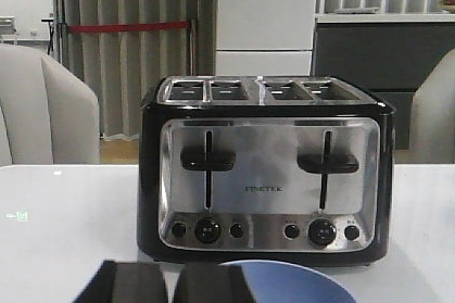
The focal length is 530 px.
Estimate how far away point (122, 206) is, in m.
0.756
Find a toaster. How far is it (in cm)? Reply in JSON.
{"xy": [264, 166], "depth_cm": 53.2}
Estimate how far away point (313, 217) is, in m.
0.545
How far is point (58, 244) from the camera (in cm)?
63.9
